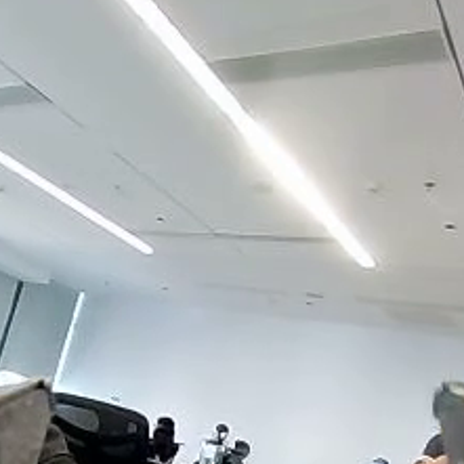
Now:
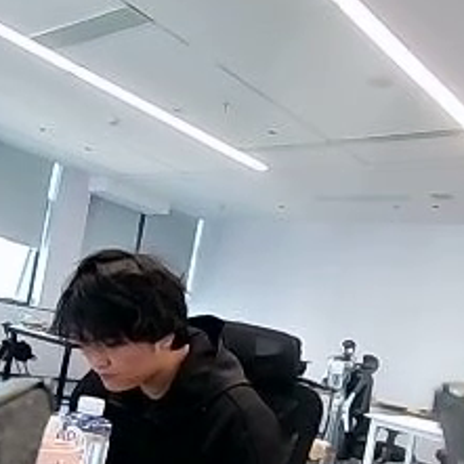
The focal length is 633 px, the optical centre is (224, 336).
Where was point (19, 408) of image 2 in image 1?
on the gripper
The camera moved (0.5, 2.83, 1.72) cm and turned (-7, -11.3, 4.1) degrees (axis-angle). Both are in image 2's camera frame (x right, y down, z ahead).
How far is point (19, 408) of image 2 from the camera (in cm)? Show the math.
In image 1: it moves with the camera, so can't triangulate
Depth by eye ≈ 8.6 cm
